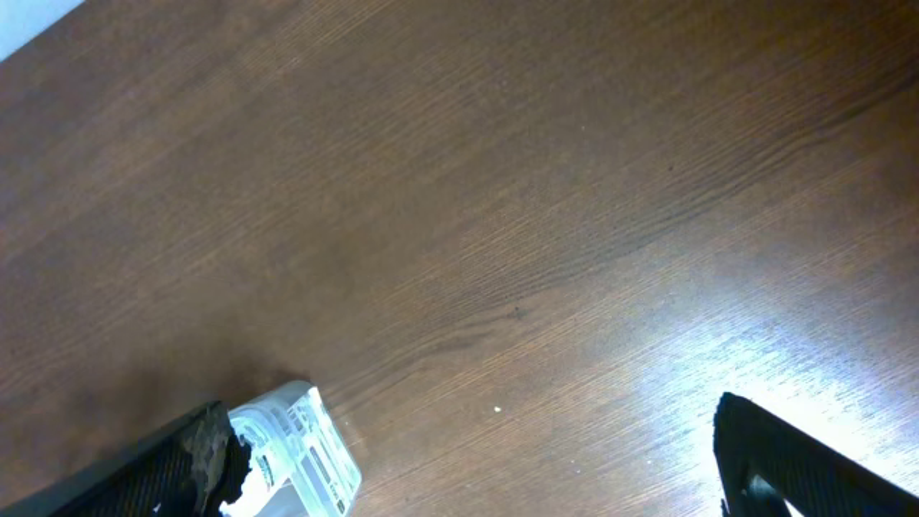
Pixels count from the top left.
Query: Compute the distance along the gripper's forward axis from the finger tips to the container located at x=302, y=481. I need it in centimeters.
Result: Something like 15 cm.
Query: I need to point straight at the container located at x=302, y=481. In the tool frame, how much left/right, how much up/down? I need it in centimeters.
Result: Move the gripper 10 cm left and 20 cm down.
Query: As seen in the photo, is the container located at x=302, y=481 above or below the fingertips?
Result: The container located at x=302, y=481 appears below the fingertips in the photo.
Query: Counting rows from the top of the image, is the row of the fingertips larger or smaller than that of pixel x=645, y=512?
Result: The row number is smaller for the fingertips.
